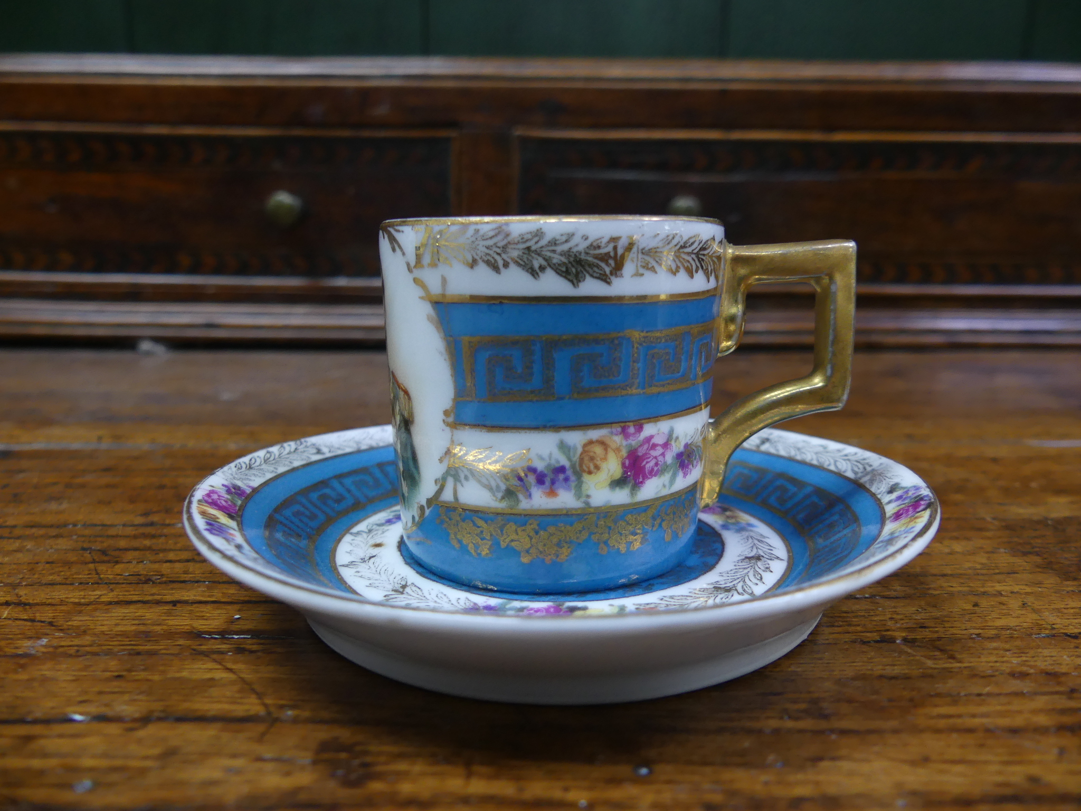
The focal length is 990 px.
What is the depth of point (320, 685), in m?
0.134
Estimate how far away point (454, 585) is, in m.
0.158
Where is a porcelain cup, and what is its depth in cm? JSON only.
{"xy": [580, 385], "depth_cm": 14.6}
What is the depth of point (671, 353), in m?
0.152
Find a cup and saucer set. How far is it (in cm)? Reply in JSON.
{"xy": [573, 470], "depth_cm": 14.9}
